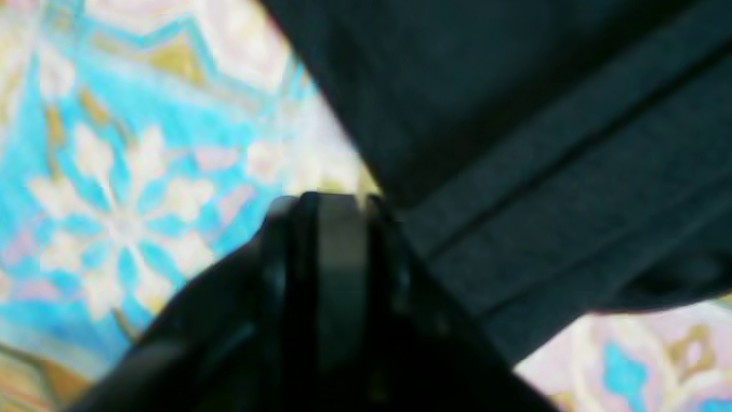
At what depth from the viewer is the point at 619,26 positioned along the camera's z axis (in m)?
0.185

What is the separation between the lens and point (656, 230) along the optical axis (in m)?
0.179

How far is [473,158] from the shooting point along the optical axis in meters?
0.183

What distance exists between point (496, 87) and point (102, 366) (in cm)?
15.0

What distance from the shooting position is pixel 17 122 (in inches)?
7.13

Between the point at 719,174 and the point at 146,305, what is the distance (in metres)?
0.176

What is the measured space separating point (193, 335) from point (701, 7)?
6.97 inches

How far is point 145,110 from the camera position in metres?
0.183

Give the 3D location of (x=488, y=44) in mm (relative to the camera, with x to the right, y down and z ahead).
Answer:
(36, -47, 185)

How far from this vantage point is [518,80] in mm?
185

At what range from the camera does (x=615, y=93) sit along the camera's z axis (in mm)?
184

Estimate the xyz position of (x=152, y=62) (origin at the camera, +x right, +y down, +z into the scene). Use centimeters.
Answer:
(-6.6, -4.4, 18.3)

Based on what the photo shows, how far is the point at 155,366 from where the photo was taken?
0.233 ft

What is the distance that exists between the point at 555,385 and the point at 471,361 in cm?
12.2

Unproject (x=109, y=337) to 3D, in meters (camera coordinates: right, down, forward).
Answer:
(-0.082, 0.042, 0.179)

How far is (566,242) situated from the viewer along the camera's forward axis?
7.06 inches

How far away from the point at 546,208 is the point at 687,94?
5.2 cm
